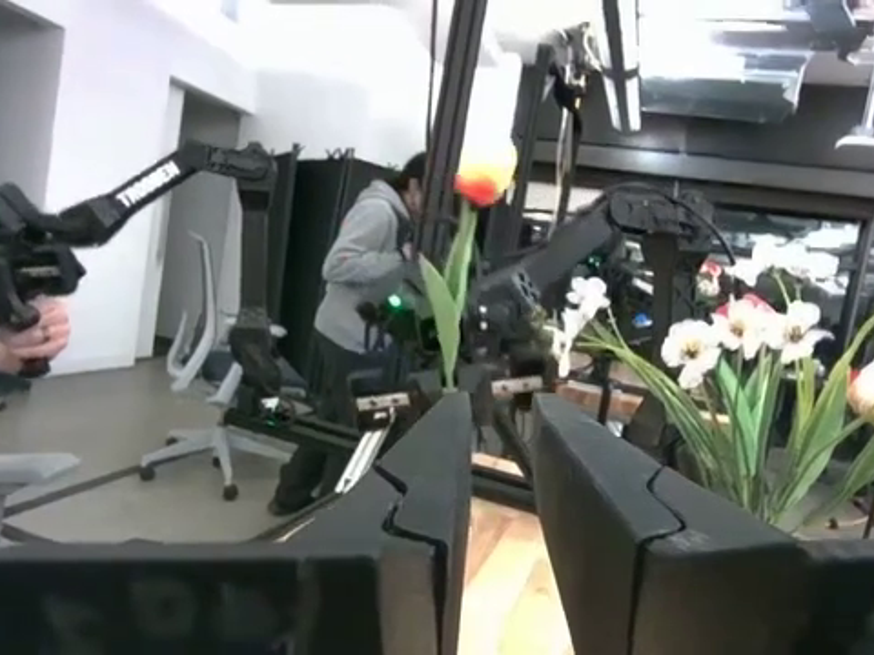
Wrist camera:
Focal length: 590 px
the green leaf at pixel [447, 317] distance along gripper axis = 15.3 inches
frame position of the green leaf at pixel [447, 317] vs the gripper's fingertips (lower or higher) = Higher
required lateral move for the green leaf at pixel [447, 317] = Left
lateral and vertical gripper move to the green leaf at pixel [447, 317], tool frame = Left by 0.8 inches, down by 4.8 inches
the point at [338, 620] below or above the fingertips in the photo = Below
